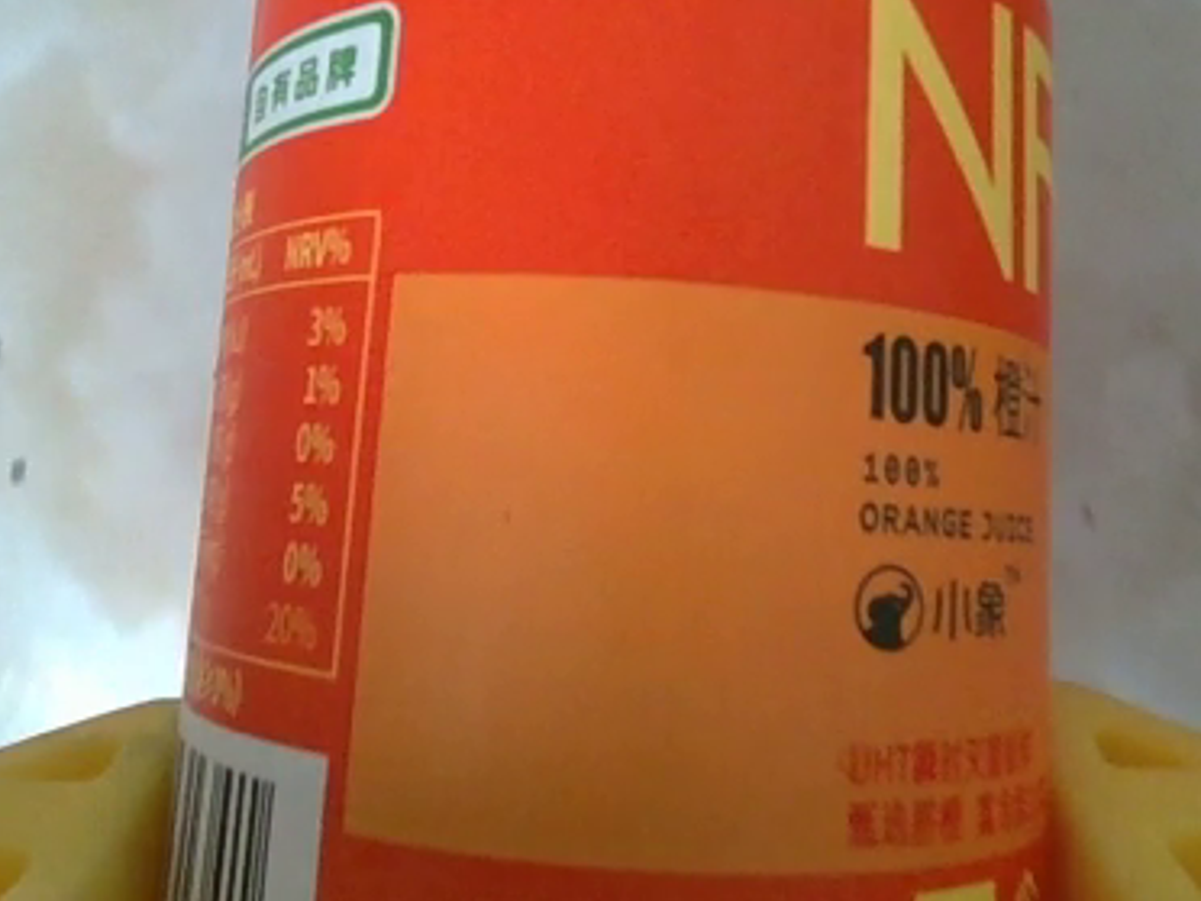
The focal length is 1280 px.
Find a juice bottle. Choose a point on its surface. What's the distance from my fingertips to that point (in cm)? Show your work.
Where the fingertips would meet: at (597, 761), depth ≈ 9.3 cm
Juice bottle: at (621, 657), depth ≈ 6.2 cm
Forward = object depth - fingertip depth = 6.2 - 9.3 = -3.1 cm
Right of the fingertips ≈ 0.1 cm
Down from the fingertips ≈ -1.7 cm
Straight-line distance = sqrt(forward^2 + right^2 + down^2) = sqrt((-3.1)^2 + 0.1^2 + (-1.7)^2) = 3.5 cm
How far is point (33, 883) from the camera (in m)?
0.065
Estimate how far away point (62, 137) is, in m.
0.145
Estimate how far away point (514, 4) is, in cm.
6.8
